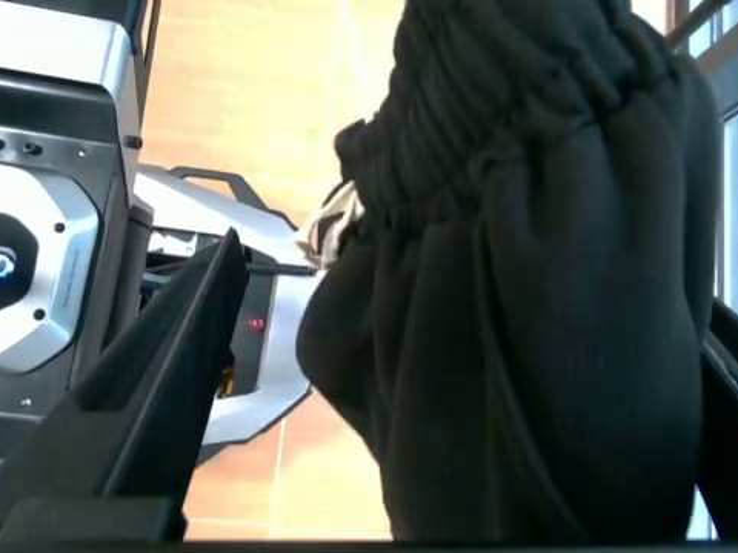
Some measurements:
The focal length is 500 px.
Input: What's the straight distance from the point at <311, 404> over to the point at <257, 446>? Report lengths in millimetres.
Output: 158 mm
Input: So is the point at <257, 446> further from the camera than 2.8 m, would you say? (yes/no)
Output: no
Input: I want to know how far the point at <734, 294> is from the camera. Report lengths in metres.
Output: 1.216 m
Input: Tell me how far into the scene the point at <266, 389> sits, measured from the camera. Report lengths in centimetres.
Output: 98.0 cm
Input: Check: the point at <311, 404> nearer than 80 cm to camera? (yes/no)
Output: no
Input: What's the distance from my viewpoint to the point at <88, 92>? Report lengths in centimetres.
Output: 37.4 cm
